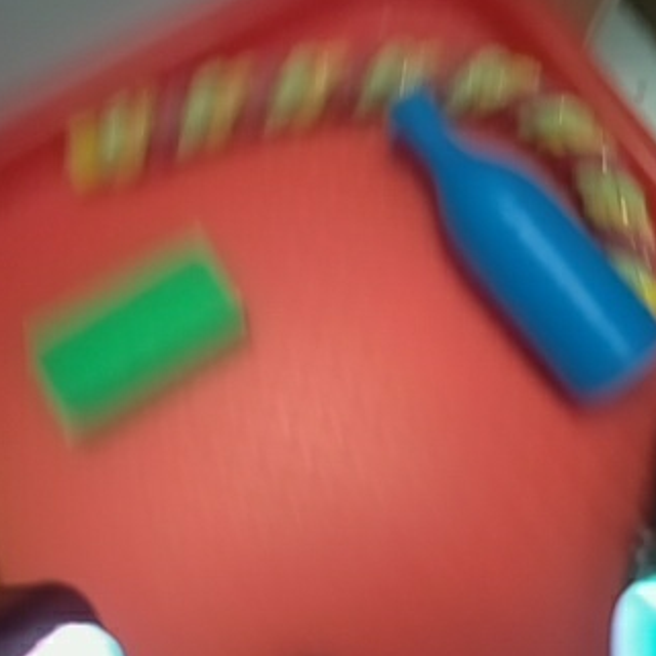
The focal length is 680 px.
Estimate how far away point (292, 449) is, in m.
0.21
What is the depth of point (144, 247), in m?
0.22
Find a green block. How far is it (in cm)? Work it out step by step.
Pixel: (111, 349)
Opposite edges: (45, 387), (228, 285)
Span in the image = sqrt((228 - 45)^2 + (387 - 285)^2) = 210 px
Actual span: about 6.2 cm
Depth = focal length * actual span / span in the image = 680 * 6.2 / 210 = 20.1 cm
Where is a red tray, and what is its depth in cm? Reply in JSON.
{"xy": [370, 495], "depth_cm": 20.6}
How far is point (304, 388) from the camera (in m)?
0.21
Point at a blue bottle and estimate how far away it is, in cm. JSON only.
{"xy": [548, 277], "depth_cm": 19.4}
